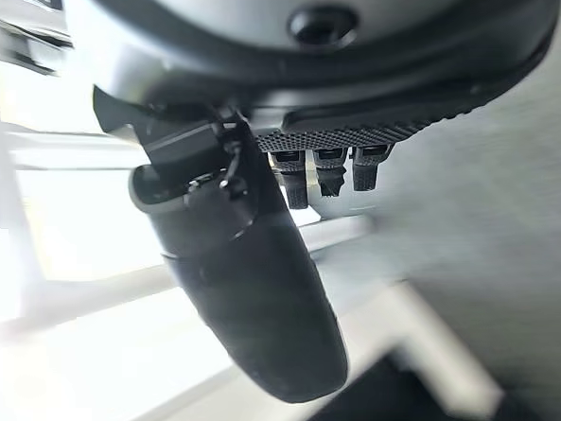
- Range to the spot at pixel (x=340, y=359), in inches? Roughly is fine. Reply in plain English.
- Measured from the camera, the spot at pixel (x=340, y=359) is 4 in away.
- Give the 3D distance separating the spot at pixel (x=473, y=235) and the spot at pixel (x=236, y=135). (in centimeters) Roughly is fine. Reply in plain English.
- The straight-line distance between the spot at pixel (x=473, y=235) and the spot at pixel (x=236, y=135) is 68 cm.
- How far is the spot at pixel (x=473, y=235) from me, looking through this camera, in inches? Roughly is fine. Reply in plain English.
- Measured from the camera, the spot at pixel (x=473, y=235) is 24 in away.
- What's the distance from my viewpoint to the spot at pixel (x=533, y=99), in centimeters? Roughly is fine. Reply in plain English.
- Looking through the camera, the spot at pixel (x=533, y=99) is about 51 cm away.
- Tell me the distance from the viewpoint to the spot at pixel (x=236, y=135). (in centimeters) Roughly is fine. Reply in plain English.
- From the lens, the spot at pixel (x=236, y=135) is about 6 cm away.
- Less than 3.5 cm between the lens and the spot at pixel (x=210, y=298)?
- No
